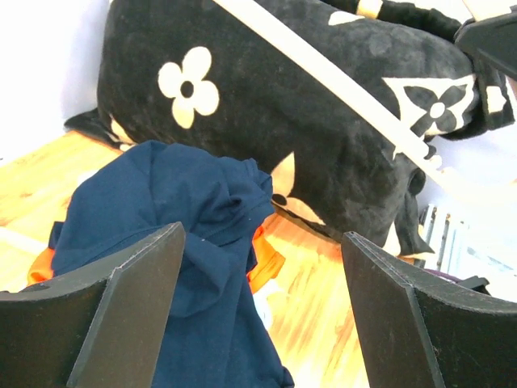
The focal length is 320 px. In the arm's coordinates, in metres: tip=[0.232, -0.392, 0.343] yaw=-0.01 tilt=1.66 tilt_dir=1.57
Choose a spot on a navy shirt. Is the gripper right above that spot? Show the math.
Navy shirt: pixel (158, 185)
Going straight down, the gripper lands at: (231, 360)
Error right in the picture ≈ -0.087 m
Error up in the picture ≈ 0.128 m
Picture right, in the arm's axes = (cos(yaw), sin(yaw)) = (cos(-0.01), sin(-0.01)) = (1.000, -0.010)
Picture up, in the arm's axes = (-sin(yaw), cos(yaw)) = (0.010, 1.000)
Move = error right · picture right + error up · picture up = -0.087 · (1.000, -0.010) + 0.128 · (0.010, 1.000) = (-0.086, 0.129) m
New position = tip + move = (0.232, -0.392) + (-0.086, 0.129) = (0.146, -0.263) m
Distance to move = √((-0.086)² + 0.129²) = 0.155 m
Lined up (within 0.02 m)? 0.155 ≥ 0.02, so no
